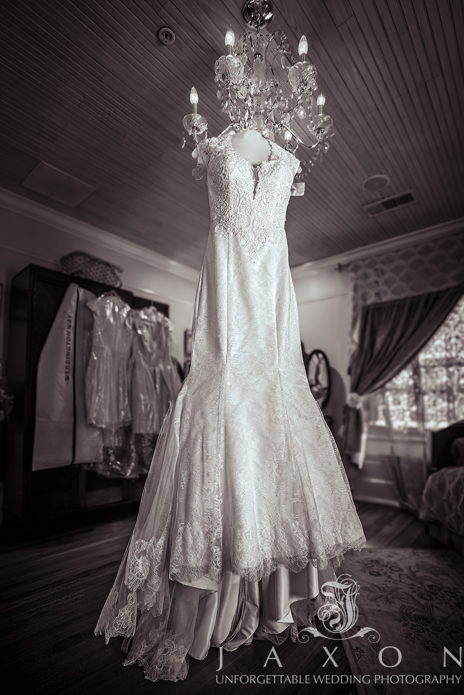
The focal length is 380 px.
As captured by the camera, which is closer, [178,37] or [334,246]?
[178,37]

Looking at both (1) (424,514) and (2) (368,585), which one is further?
(1) (424,514)

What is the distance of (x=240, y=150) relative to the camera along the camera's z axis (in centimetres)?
176

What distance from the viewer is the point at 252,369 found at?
5.17 feet

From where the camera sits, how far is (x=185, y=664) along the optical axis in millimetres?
1264

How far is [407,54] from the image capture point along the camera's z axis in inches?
82.4

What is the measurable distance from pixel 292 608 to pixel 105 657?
0.73 metres

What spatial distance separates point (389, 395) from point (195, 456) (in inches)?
128

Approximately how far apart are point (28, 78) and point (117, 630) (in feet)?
9.15

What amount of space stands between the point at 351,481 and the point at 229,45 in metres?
4.01

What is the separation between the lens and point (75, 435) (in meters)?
3.01

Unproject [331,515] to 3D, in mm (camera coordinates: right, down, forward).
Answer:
(370, 628, 1421)

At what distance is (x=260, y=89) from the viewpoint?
1.79 meters

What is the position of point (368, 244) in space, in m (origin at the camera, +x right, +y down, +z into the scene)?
(1.58, -1.19, 4.39)

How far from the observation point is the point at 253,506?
4.37 ft

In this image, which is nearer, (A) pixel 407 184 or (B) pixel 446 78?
(B) pixel 446 78

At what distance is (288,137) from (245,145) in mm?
338

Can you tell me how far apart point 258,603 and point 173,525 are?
481 millimetres

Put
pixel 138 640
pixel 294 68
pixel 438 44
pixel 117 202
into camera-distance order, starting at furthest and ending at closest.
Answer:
pixel 117 202, pixel 438 44, pixel 294 68, pixel 138 640

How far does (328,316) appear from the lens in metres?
4.73

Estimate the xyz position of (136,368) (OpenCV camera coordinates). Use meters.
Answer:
(-0.86, 0.19, 3.45)

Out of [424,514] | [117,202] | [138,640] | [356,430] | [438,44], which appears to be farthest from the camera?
[356,430]

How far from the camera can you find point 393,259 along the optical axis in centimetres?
426
